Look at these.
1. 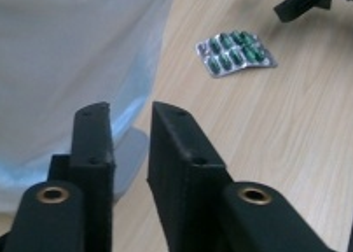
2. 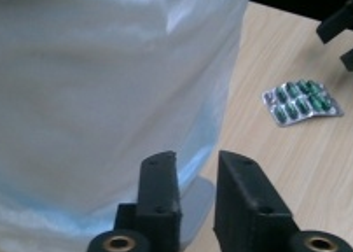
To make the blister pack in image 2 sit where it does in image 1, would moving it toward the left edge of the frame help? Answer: yes
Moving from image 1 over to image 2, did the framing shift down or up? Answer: up
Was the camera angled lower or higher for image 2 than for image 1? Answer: higher
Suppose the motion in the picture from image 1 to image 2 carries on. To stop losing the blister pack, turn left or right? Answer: right
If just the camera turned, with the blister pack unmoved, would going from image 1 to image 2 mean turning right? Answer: no
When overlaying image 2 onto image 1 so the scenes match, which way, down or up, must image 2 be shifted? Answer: up
